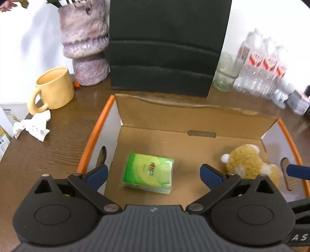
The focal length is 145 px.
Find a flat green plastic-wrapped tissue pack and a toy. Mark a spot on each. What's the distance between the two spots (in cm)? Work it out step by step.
Flat green plastic-wrapped tissue pack: at (148, 175), depth ≈ 18.8 cm
Toy: at (250, 164), depth ≈ 17.1 cm
Gap in the image plane ≈ 14.7 cm
Depth gap = 18.8 − 17.1 = 1.7 cm
Straight-line distance = √(gap in the image plane² + depth gap²) = √(14.7² + 1.7²) = 14.8 cm
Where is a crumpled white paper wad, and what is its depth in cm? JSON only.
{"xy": [32, 126], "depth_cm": 23.8}
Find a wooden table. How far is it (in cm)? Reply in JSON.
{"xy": [48, 153], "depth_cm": 22.1}
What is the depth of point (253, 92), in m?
0.42
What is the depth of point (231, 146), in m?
0.26
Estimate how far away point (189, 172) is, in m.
0.22
